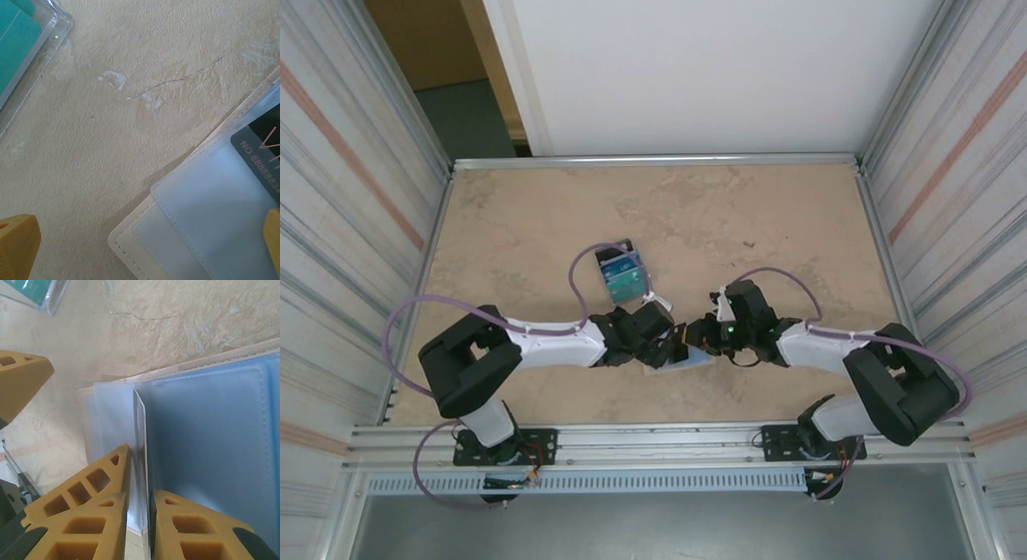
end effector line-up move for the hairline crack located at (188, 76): 19 mm right / 51 mm up
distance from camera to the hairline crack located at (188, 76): 110 mm
